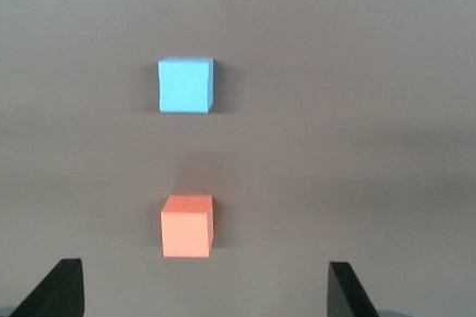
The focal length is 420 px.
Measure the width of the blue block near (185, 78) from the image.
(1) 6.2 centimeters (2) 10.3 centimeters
1
